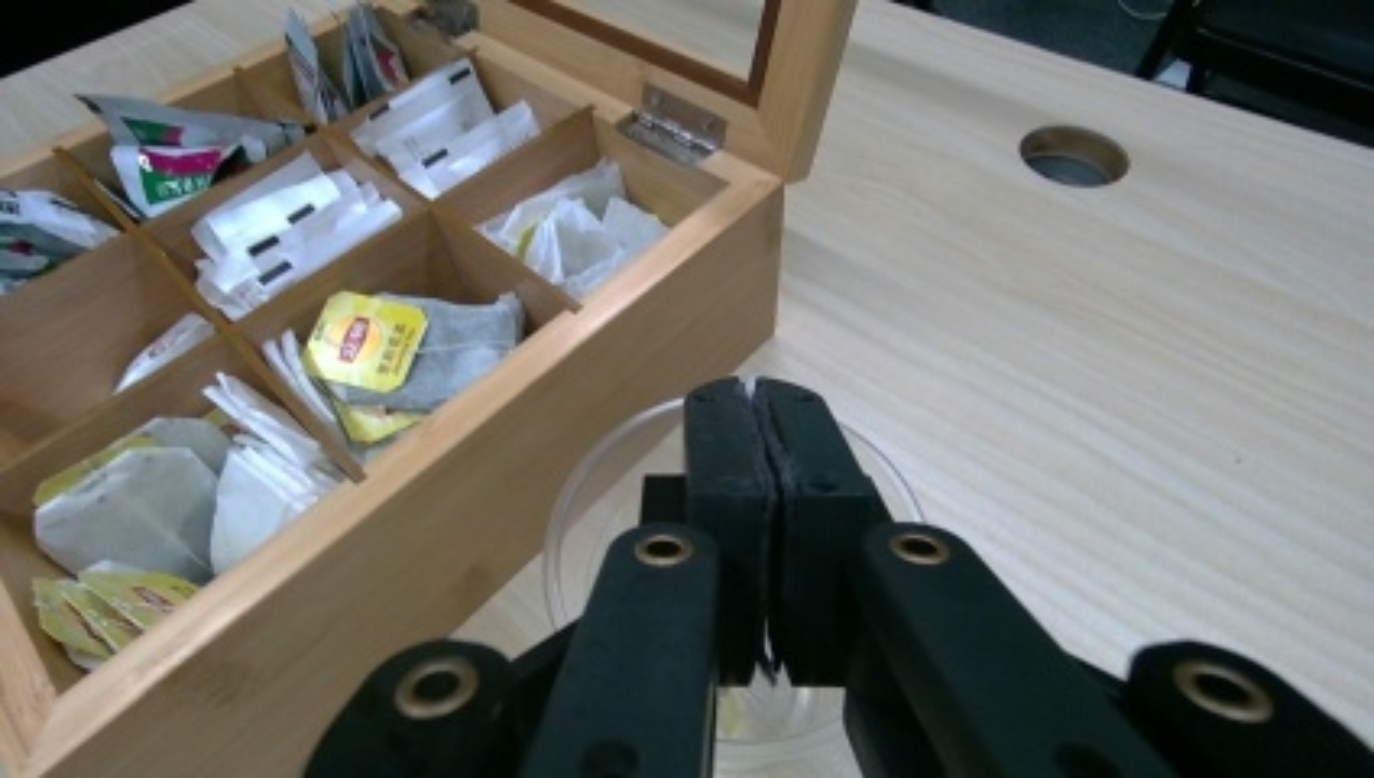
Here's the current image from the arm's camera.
The Euclidean distance from the lid located at (627,47) to the hinge located at (669,124) measures 0.03 metres.
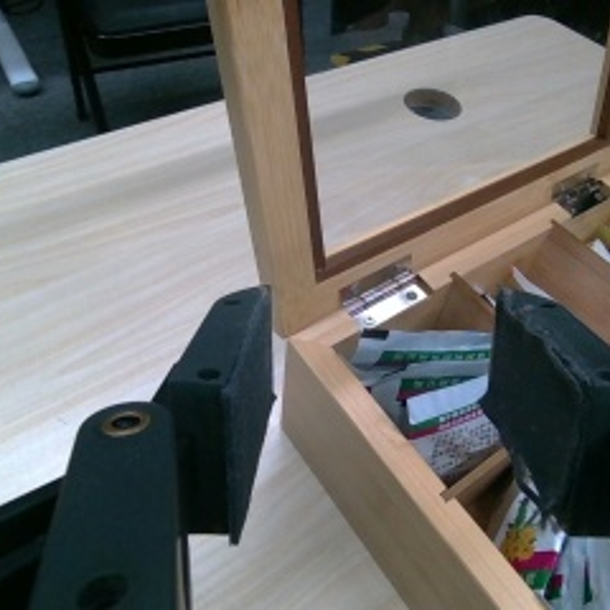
The Euclidean distance from the hinge located at (377,298) to the lid located at (407,148) measures 0.06 metres.
